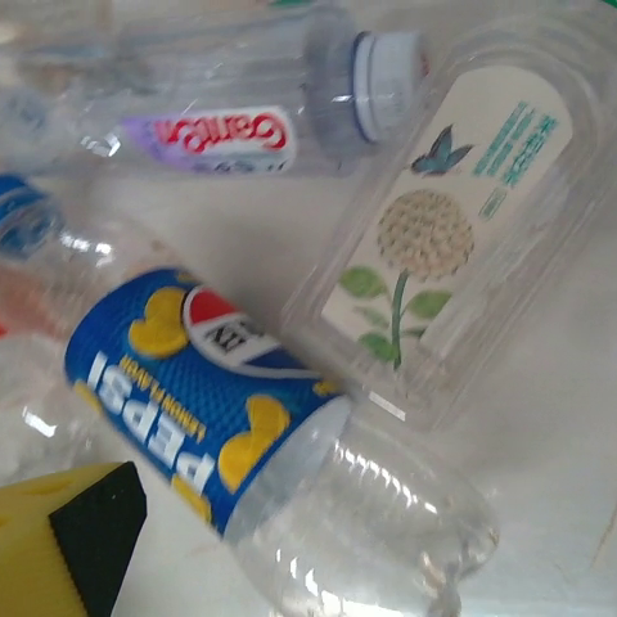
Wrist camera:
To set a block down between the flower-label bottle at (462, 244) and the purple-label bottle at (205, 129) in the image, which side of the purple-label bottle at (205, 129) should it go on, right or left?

right

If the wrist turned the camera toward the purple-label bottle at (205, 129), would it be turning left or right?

left

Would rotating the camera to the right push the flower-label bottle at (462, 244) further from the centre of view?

no

